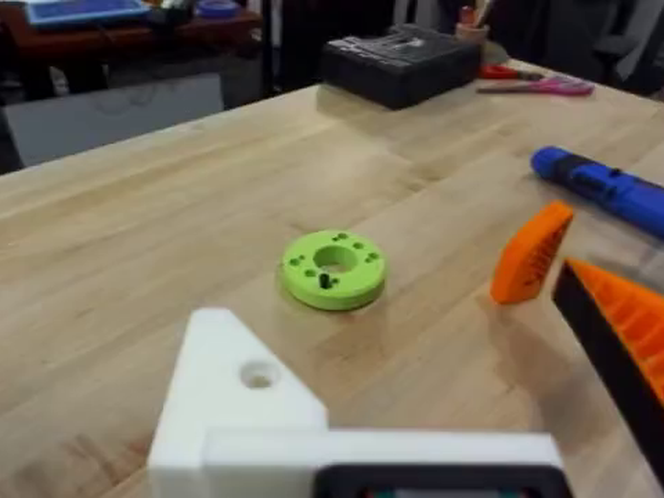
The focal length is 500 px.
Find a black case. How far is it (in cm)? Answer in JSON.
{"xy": [399, 68], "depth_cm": 72.1}
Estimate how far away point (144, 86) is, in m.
1.49
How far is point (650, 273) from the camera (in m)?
0.47
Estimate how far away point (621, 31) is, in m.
2.18
